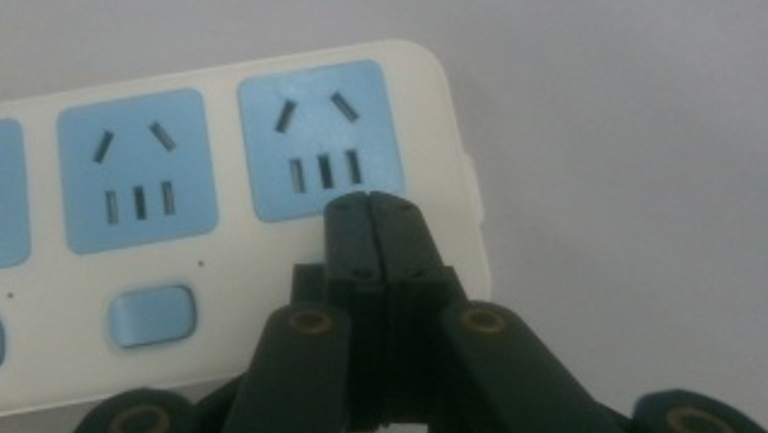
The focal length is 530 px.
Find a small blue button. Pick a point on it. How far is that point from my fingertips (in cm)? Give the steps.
Where the fingertips would meet: at (361, 241), depth: about 11.2 cm
Small blue button: at (153, 315), depth: about 11.1 cm
Forward = object depth - fingertip depth = 11.1 - 11.2 = -0.1 cm
Right of the fingertips: about -4.4 cm
Down from the fingertips: about 1.6 cm
Straight-line distance = sqrt(forward^2 + right^2 + down^2) = sqrt((-0.1)^2 + (-4.4)^2 + 1.6^2) = 4.7 cm
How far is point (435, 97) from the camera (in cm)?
12.2
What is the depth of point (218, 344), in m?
0.112
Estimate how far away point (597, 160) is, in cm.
14.9
